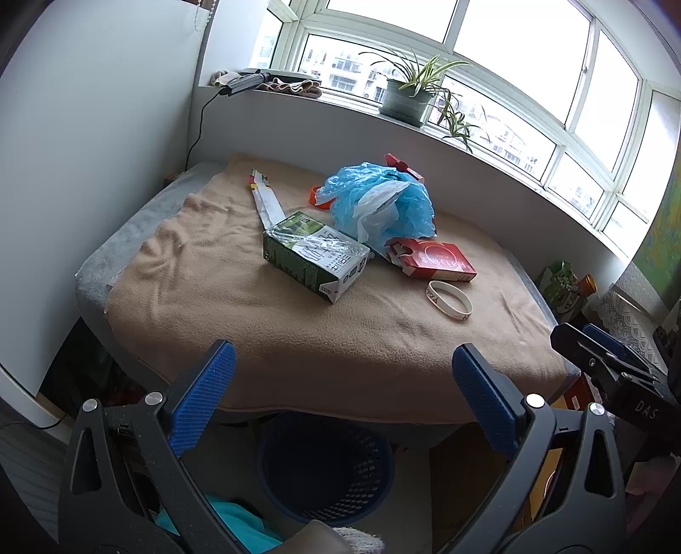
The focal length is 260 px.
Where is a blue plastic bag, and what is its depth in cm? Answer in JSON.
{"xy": [379, 204], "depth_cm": 27.1}
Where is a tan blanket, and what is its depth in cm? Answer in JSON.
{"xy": [372, 356], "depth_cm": 24.8}
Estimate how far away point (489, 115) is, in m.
1.059
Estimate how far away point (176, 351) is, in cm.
21.3
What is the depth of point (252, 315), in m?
0.246
